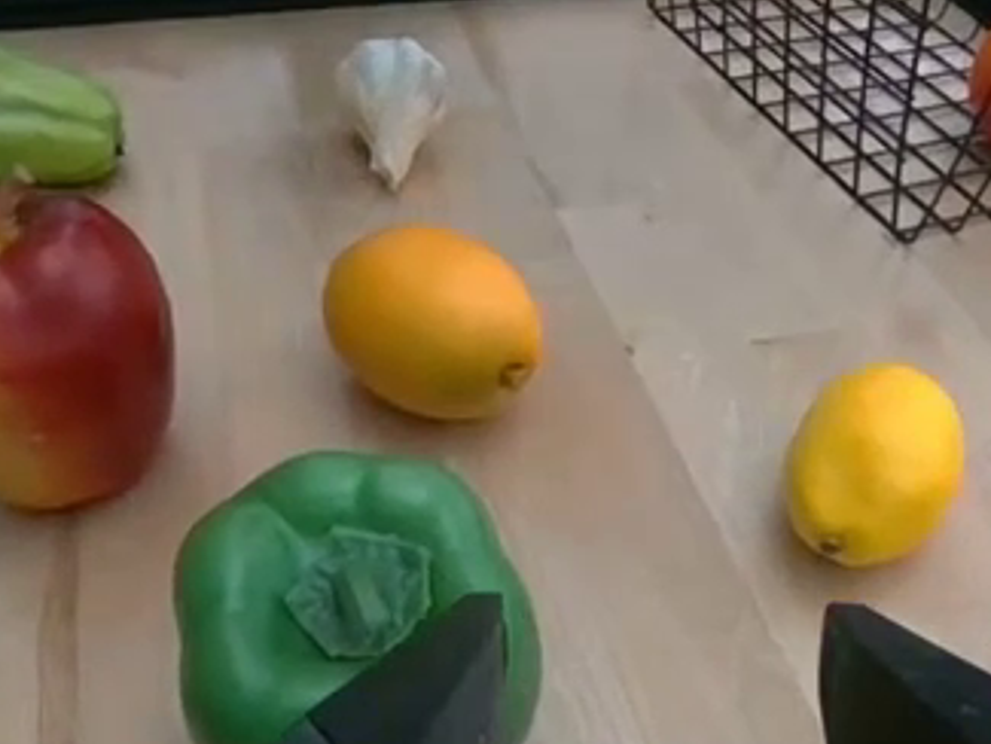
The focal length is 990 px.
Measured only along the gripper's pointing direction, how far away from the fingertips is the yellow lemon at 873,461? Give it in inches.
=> Roughly 6.5 in.
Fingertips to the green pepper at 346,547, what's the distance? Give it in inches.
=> Roughly 4.3 in.
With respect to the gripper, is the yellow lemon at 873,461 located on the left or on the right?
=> Right.
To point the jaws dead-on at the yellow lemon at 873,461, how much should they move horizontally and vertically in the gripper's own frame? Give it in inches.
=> 2.8 in to the right, 1.6 in down.
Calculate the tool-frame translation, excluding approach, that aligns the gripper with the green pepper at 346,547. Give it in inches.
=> 2.3 in to the left, 1.2 in down.
